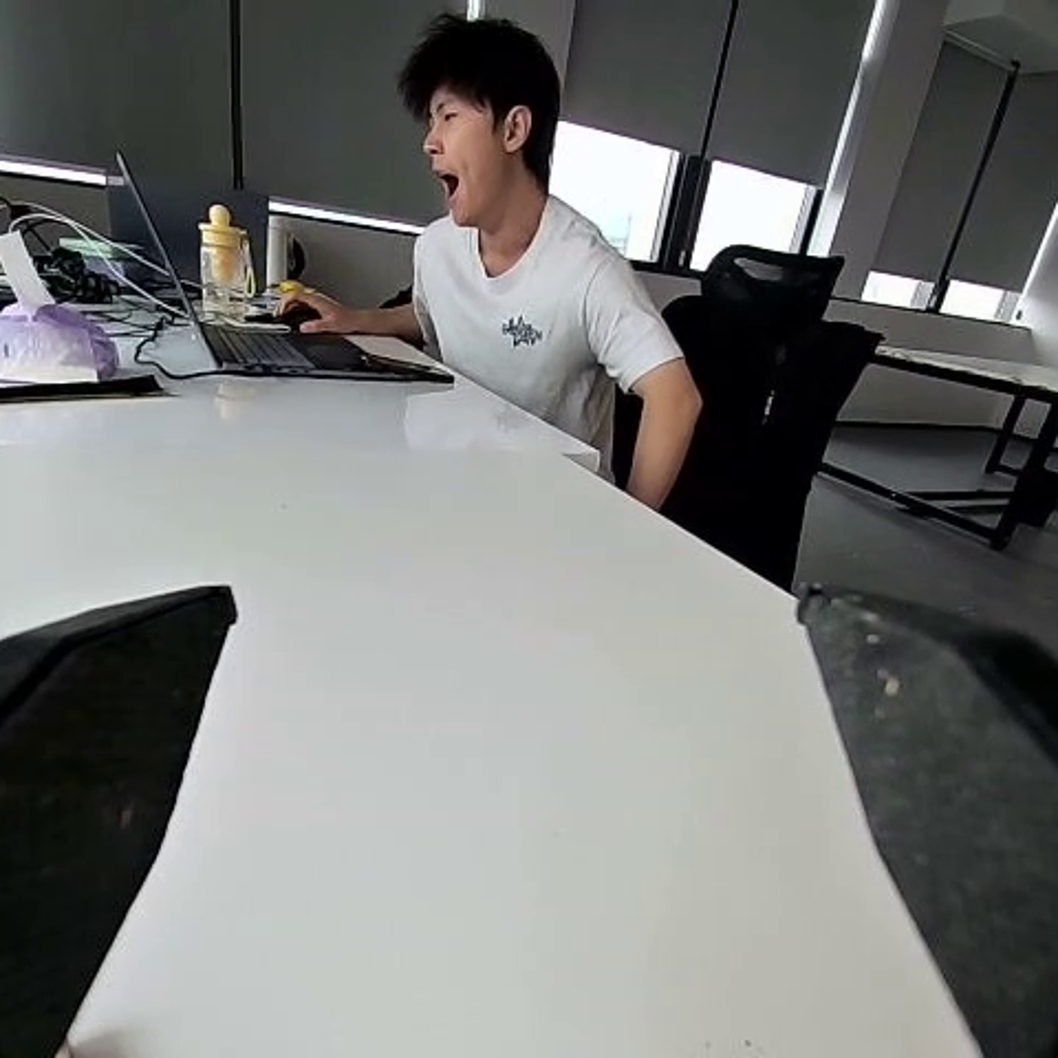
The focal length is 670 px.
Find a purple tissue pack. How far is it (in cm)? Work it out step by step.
Pixel: (51, 342)
Opposite edges: (48, 305), (48, 382)
Size in pixels = 382 − 305 = 77 px
Actual size ≈ 7.1 cm
Distance from the camera = focal length × actual size ÷ size in pixels = 670 × 7.1 ÷ 77 = 61.8 cm
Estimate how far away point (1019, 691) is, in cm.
5.7
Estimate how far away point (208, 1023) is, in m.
0.161
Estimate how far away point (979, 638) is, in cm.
6.4
